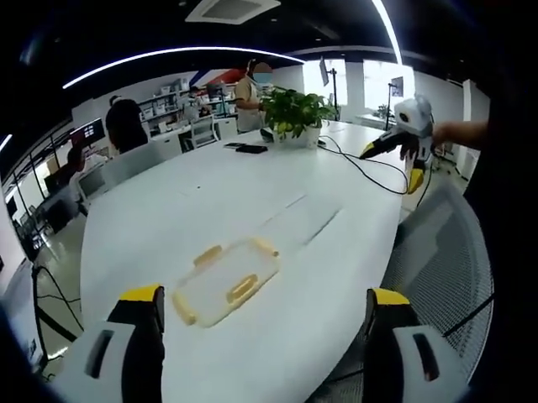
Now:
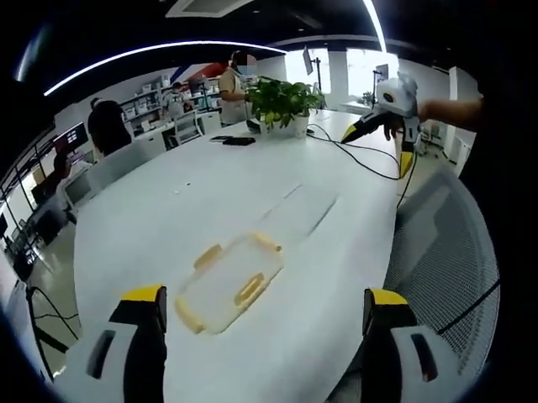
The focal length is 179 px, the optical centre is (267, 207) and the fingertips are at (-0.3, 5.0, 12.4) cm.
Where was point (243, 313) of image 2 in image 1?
[235, 310]
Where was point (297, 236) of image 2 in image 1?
[295, 244]
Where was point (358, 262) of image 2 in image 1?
[354, 273]
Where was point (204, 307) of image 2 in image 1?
[199, 302]
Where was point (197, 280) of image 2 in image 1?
[197, 275]
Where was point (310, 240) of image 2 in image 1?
[308, 249]
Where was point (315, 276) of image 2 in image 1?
[309, 282]
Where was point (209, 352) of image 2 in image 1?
[198, 343]
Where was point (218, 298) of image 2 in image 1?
[212, 294]
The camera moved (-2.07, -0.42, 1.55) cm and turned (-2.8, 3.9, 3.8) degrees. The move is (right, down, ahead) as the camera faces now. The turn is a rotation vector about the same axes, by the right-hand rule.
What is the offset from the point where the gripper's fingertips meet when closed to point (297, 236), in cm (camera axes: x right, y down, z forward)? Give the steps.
Match in image 1: (295, 244)
Lens distortion: too large to triangulate
Estimated depth ≈ 33.3 cm
Right of the camera = (x − centre x) × depth ÷ focal length = (297 − 267) × 33.3 ÷ 179 = 5.6 cm
Down from the camera = (y − centre y) × depth ÷ focal length = (236 − 207) × 33.3 ÷ 179 = 5.4 cm
Offset = (right, down, depth) − fingertips = (5.6, 5.4, 33.3) − (-0.3, 5.0, 12.4) = (5.9, 0.4, 20.9) cm
Between the fingers? no
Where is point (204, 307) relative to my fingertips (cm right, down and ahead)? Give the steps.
Match in image 1: (199, 302)
Lens distortion: noticeable, but triangulation still works here
Without the rotation = (199, 302) rotated by (2.8, -3.9, -3.8) degrees = (193, 298)
Parallax in x = 193 − 204 = -11 px
Pixels from centre = 193 − 267 = -74 px
Depth = (focal length × move right − pixels from centre × move ahead) ÷ parallax = (179 × (-2.07) − (-74) × 1.55) ÷ (-11) = (-370.53 − (-114.7)) ÷ (-11) = -255.83 ÷ (-11) = 23.3 cm
Right of the camera ≈ -9.8 cm
Down from the camera ≈ 15.6 cm
Offset = (right, down, depth) − fingertips = (-9.8, 15.6, 23.3) − (-0.3, 5.0, 12.4) = (-9.5, 10.6, 10.9) cm
Between the fingers? no
